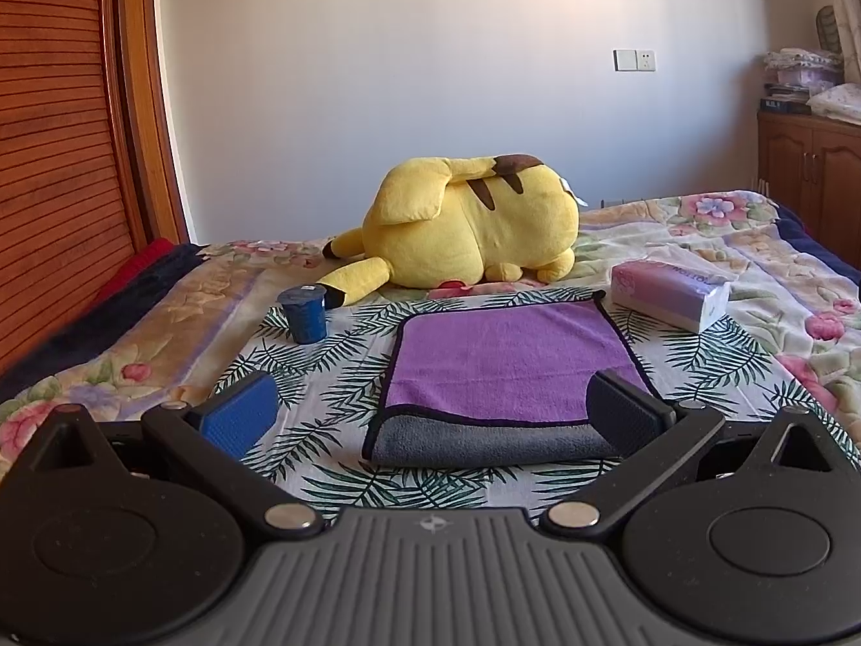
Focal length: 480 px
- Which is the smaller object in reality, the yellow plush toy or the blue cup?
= blue cup
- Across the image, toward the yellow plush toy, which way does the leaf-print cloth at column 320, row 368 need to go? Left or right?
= right
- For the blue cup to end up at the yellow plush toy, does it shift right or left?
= right
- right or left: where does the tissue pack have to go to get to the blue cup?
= left
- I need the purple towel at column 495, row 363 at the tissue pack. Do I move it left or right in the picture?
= right
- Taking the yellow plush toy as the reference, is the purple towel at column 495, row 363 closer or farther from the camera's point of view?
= closer
